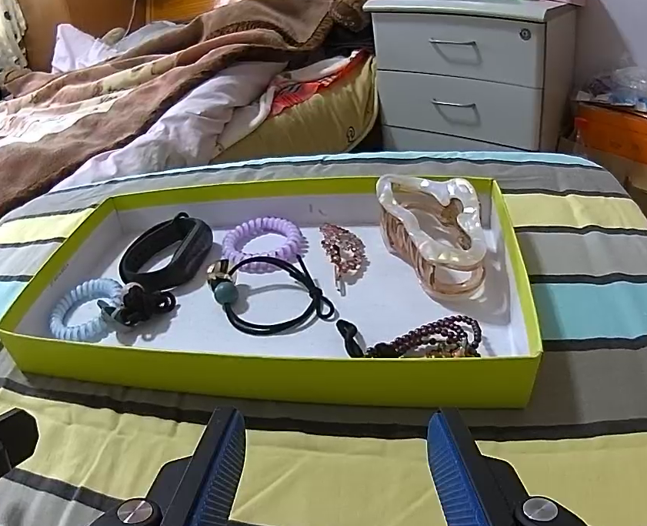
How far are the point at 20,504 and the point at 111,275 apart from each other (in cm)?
17.1

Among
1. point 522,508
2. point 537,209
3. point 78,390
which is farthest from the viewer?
point 537,209

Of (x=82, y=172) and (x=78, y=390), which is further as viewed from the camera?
(x=82, y=172)

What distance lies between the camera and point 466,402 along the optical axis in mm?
185

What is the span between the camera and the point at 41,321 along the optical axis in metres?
0.257

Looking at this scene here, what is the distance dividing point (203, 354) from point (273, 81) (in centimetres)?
90.7

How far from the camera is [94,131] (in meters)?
0.857

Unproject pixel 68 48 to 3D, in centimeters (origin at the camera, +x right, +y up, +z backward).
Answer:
(-111.5, 95.9, -171.3)

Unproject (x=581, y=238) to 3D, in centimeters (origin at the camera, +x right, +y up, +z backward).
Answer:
(16.7, 1.9, -27.5)

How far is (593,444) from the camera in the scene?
0.162 metres

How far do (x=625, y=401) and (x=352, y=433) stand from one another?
12.5 centimetres

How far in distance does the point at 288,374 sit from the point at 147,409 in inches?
3.03

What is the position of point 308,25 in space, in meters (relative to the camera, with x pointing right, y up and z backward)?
(-0.041, 0.603, -1.095)

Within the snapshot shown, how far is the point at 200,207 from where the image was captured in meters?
0.328

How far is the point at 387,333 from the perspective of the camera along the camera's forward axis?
230mm

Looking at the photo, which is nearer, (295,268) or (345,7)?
(295,268)

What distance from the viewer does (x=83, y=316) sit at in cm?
26.9

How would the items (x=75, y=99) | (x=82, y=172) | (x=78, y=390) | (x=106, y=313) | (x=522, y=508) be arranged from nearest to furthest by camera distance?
1. (x=522, y=508)
2. (x=78, y=390)
3. (x=106, y=313)
4. (x=82, y=172)
5. (x=75, y=99)

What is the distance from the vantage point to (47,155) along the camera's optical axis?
0.696m

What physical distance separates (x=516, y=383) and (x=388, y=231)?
0.422 feet

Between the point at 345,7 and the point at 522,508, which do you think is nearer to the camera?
the point at 522,508

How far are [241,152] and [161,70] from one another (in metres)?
0.440

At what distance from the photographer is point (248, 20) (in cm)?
107.6
